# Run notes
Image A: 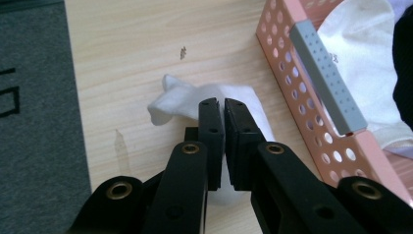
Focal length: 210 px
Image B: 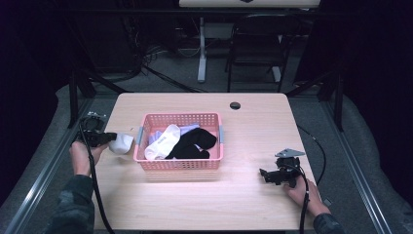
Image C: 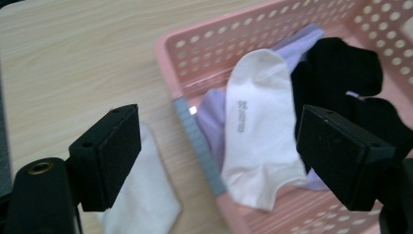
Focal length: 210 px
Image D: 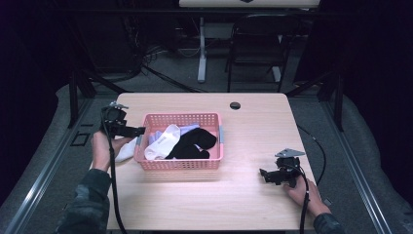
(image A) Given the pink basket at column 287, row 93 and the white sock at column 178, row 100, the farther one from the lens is the pink basket.
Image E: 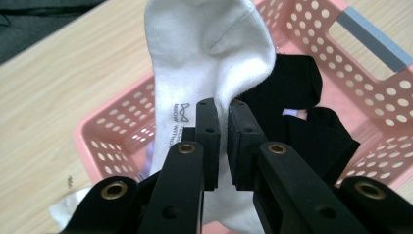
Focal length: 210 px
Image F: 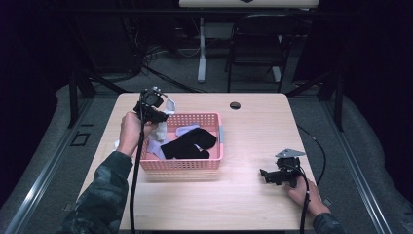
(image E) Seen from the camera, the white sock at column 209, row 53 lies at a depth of 13.0 cm.
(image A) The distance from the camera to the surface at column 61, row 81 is 88.3 cm.
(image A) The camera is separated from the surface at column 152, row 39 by 22.9 cm.
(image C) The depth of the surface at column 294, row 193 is 22.6 cm.
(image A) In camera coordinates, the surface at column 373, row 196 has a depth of 5.8 cm.
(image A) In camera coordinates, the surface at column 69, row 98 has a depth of 86.4 cm.
